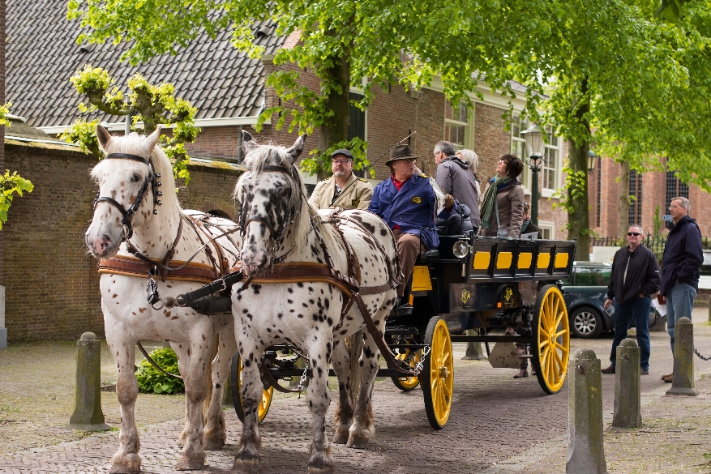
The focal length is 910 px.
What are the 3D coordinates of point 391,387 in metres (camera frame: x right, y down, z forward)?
(0.45, 1.91, 11.48)

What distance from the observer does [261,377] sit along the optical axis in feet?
21.5

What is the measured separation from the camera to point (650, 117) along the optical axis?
21.3 metres

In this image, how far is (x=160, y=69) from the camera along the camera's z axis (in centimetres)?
2229

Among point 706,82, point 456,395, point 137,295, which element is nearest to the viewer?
point 137,295

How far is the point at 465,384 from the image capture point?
1170cm

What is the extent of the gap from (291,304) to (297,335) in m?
0.22

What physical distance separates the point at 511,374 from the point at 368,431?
560 centimetres

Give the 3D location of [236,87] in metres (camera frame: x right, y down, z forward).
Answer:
(-2.71, -3.39, 20.62)

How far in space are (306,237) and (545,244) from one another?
203 inches

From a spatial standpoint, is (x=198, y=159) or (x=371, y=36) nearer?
(x=371, y=36)

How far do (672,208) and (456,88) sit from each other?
4722 millimetres

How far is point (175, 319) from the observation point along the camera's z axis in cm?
618

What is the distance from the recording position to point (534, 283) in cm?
1108

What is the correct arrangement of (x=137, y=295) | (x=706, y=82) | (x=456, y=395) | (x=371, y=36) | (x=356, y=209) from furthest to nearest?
(x=706, y=82), (x=371, y=36), (x=456, y=395), (x=356, y=209), (x=137, y=295)

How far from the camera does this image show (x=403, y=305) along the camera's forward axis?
859 centimetres

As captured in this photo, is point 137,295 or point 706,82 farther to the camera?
point 706,82

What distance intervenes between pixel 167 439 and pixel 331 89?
7200 millimetres

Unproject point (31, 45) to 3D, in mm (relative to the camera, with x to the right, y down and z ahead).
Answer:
(-8876, -5237, 24793)

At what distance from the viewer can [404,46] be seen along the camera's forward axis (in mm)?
13327

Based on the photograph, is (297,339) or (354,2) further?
(354,2)

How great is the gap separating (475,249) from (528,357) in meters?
2.06

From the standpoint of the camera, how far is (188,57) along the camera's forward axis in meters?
21.9
